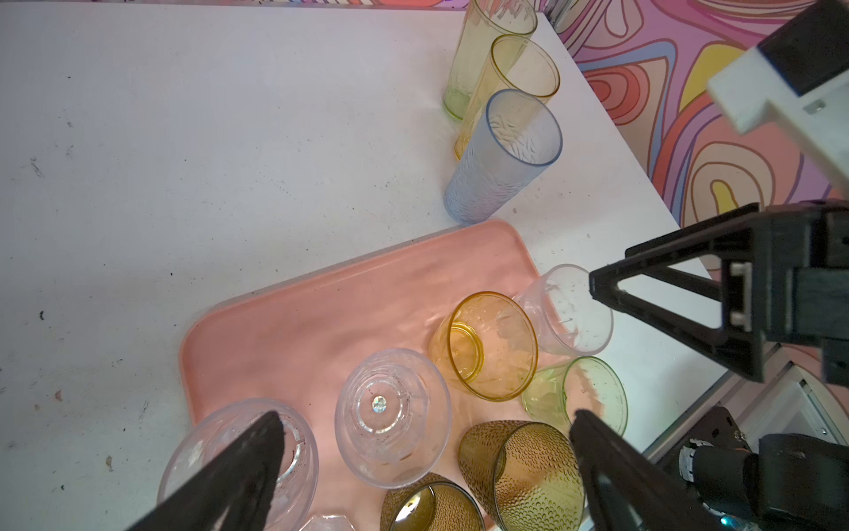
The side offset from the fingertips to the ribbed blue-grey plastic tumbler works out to 0.103 m right.
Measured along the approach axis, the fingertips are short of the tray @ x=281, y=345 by 0.153 m.
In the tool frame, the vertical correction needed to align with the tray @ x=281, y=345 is 0.105 m down.
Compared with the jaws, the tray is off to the left.
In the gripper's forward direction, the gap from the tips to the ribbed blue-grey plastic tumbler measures 0.293 m.
